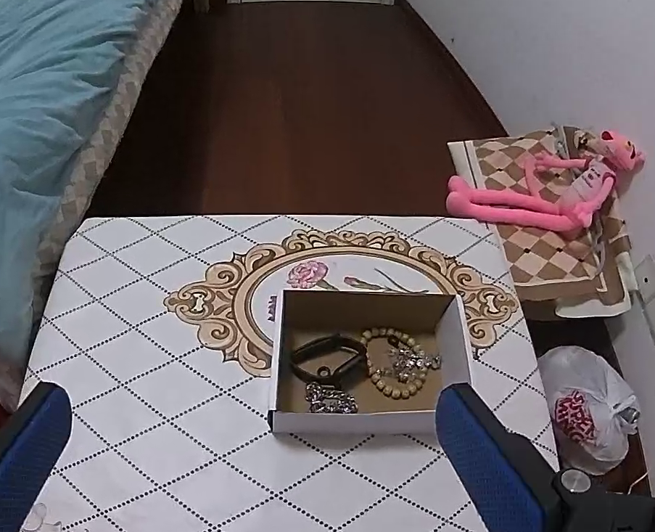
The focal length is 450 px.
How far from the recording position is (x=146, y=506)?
1.111 ft

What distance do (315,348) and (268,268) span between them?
0.12 meters

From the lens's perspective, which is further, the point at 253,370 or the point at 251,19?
the point at 251,19

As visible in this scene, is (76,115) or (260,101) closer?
(76,115)

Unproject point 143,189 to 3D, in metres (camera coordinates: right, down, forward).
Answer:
(-0.517, -0.218, 1.178)

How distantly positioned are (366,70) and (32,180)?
151.6 cm

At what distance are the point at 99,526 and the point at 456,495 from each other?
1.099 feet

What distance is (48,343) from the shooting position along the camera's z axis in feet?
1.37

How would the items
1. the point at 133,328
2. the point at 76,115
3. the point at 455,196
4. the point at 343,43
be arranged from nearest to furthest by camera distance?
the point at 133,328 → the point at 76,115 → the point at 455,196 → the point at 343,43

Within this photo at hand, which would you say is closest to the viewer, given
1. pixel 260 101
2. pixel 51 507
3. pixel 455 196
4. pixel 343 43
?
pixel 51 507

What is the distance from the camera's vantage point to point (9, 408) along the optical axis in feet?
1.55

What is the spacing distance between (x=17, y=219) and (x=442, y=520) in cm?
54.5

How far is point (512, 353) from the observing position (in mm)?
474

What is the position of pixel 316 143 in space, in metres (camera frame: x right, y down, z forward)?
(-0.028, -0.384, 1.370)

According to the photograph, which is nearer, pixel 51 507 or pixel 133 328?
pixel 51 507

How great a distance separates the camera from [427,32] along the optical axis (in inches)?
74.20

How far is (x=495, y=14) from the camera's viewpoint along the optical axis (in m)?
1.29

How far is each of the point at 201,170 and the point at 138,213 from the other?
0.766 ft

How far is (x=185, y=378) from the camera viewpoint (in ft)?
1.38

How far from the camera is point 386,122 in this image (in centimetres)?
147.8

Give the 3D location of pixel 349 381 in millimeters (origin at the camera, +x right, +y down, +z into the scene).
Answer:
(24, 115, 438)

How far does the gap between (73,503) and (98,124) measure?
0.58 metres

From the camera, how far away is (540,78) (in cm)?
113.1
